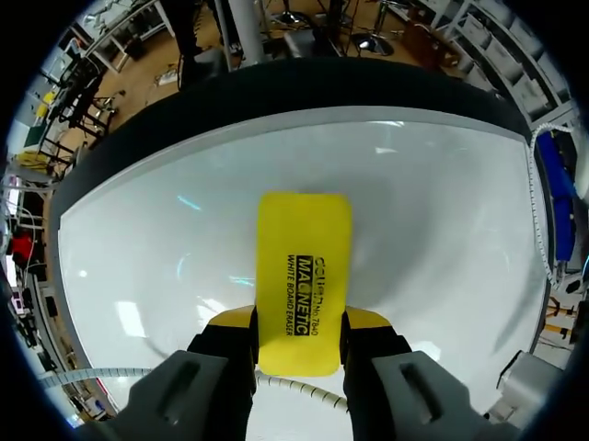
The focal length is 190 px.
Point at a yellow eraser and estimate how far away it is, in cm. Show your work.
Position in the image: (304, 229)
Opposite edges: (255, 283), (346, 286)
Apparent size = √((346 − 255)² + (286 − 283)²) = 91 px
Actual size ≈ 4.3 cm
Depth = focal length × actual size / apparent size = 190 × 4.3 / 91 = 9.0 cm
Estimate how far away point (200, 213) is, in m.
0.127
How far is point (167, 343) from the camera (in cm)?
11.9
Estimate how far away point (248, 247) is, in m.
0.125
